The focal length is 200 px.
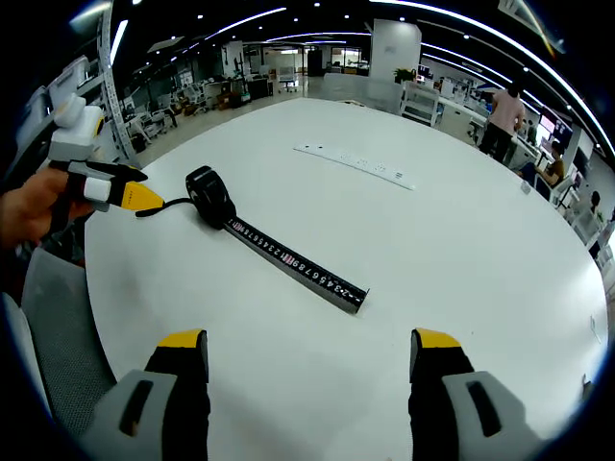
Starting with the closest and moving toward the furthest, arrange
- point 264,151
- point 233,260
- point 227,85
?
point 233,260 → point 264,151 → point 227,85

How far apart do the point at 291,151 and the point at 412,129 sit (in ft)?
1.71

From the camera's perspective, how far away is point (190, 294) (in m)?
0.22

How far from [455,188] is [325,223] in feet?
1.11

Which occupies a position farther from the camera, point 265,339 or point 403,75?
point 403,75

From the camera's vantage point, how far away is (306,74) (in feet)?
14.88

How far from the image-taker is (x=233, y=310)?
21.2cm

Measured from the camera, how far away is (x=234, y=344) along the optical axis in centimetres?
18.7

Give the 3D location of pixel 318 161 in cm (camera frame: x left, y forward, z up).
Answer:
(-1.5, 42.4, 16.7)

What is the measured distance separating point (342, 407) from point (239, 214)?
0.992ft

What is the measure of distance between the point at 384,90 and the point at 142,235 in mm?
1164

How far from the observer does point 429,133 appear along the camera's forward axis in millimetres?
628

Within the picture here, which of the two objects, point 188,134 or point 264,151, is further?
point 188,134

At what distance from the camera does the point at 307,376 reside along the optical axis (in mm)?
168

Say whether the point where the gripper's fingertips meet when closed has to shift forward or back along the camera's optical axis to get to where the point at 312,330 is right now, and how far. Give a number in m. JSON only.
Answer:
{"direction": "forward", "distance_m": 0.075}

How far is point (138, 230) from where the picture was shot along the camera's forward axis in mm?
296

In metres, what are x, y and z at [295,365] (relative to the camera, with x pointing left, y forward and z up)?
(0.016, 0.175, -0.128)

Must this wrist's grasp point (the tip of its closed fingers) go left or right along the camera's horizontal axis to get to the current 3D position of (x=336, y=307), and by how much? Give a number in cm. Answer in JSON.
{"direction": "right", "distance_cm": 2.4}

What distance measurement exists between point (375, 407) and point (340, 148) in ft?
1.68

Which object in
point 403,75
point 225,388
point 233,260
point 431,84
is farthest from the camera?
point 431,84

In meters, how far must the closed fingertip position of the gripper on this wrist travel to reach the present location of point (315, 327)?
0.08

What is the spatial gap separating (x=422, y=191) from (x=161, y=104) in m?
5.87

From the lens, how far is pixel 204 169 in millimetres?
261

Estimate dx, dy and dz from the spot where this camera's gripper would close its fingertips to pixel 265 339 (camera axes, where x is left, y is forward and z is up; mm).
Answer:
(52, 67, -46)

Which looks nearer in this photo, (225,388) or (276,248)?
(225,388)

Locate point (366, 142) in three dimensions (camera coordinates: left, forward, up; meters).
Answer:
(-0.152, 0.505, 0.263)

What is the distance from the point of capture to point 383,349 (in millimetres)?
184
